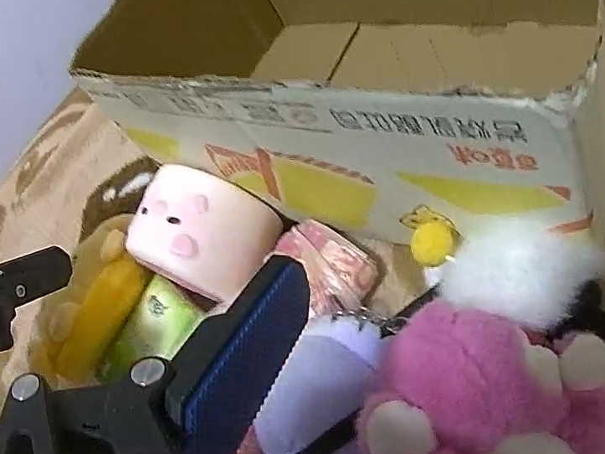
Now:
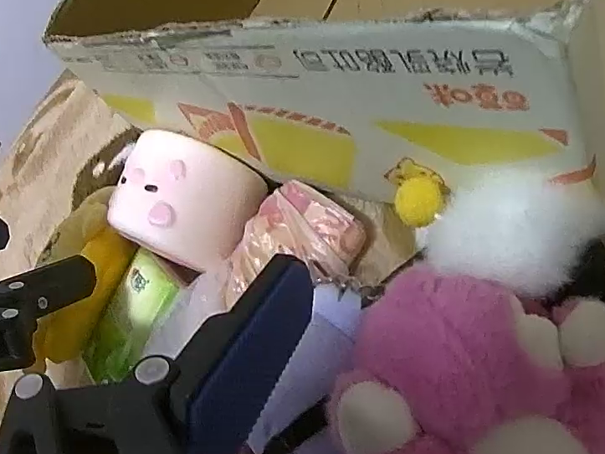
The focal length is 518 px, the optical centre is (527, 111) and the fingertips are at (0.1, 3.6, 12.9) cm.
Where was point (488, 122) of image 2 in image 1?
[501, 179]
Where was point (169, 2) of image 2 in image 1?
[188, 40]
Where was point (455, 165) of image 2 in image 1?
[467, 213]
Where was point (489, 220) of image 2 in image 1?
[499, 263]
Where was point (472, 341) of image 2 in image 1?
[486, 366]
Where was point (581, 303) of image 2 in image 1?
[579, 336]
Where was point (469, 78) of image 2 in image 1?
[488, 142]
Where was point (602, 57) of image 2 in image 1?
[602, 122]
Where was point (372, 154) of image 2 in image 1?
[390, 200]
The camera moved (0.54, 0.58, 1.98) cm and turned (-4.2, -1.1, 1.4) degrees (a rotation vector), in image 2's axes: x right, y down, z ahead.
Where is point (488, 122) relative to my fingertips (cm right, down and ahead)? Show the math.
In image 1: (501, 179)
Lens distortion: small
Without the rotation = (501, 179) rotated by (4.2, 1.1, -1.4) degrees = (512, 141)
Disparity in x = 512 - 488 = 24 px
Pixels from centre = 512 - 527 = -15 px
Depth = (focal length * move right - pixels from centre * move ahead) / disparity = (518 * 0.54 - (-15) * 1.98) / 24 = (279.72 - (-29.7)) / 24 = 309.42 / 24 = 12.9 cm
Right of the camera = (x - centre x) * depth / focal length = (488 - 527) * 12.9 / 518 = -1.0 cm
Down from the camera = (y - centre y) * depth / focal length = (122 - 111) * 12.9 / 518 = 0.3 cm
From the fingertips = (right, down, depth) - fingertips = (-1.0, 0.3, 12.9) - (0.1, 3.6, 12.9) = (-1.1, -3.3, 0.0) cm
Between the fingers? no
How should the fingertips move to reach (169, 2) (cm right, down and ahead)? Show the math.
In image 1: (188, 40)
Lens distortion: too large to triangulate
Estimated depth ~ 23.2 cm
Right of the camera ~ -19.8 cm
Down from the camera ~ -6.0 cm
From the fingertips = (right, down, depth) - fingertips = (-19.8, -6.0, 23.2) - (0.1, 3.6, 12.9) = (-19.9, -9.6, 10.3) cm
Between the fingers? no
